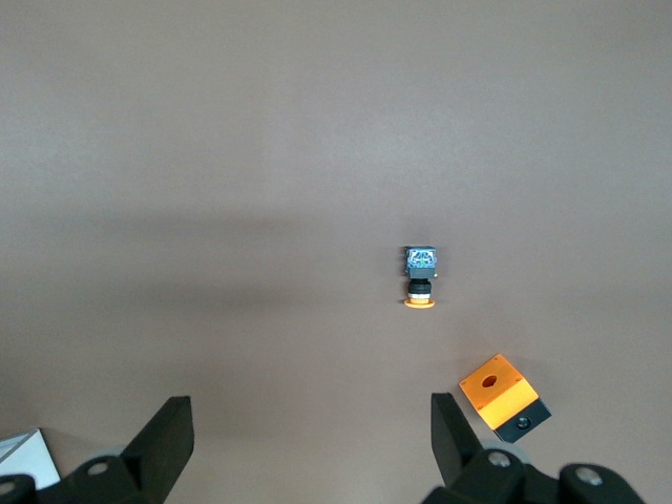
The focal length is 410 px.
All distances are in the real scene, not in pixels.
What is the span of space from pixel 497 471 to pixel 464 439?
17 millimetres

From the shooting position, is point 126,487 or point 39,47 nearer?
point 126,487

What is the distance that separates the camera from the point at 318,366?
1.813 ft

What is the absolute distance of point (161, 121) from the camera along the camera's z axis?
492 mm

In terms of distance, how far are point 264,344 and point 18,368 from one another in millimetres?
332

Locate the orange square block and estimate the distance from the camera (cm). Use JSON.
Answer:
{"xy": [504, 397], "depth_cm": 49.0}

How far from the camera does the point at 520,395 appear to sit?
489 mm

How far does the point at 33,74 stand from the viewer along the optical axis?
1.570ft

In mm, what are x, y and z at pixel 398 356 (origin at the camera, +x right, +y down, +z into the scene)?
(82, 140, 553)

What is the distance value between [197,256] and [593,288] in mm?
527

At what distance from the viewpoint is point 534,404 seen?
492mm

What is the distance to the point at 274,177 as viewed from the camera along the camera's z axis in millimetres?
507

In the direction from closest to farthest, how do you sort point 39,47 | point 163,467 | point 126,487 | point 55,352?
point 126,487 → point 163,467 → point 39,47 → point 55,352

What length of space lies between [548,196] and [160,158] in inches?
19.44

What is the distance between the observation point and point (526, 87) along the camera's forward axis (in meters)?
0.496

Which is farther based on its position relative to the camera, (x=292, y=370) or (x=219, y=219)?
(x=292, y=370)

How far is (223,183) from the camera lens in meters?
0.507

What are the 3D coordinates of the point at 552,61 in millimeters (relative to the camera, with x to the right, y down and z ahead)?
(262, -235, 491)
